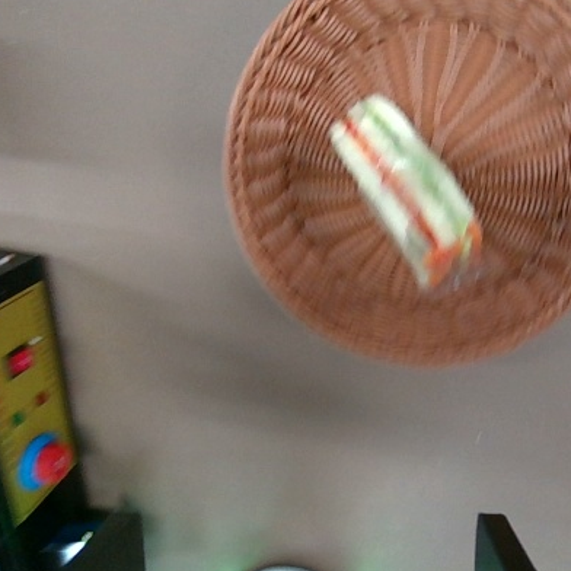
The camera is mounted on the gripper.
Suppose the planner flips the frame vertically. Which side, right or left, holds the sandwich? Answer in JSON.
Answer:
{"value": "right"}
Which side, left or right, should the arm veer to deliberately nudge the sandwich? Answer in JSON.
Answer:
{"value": "right"}
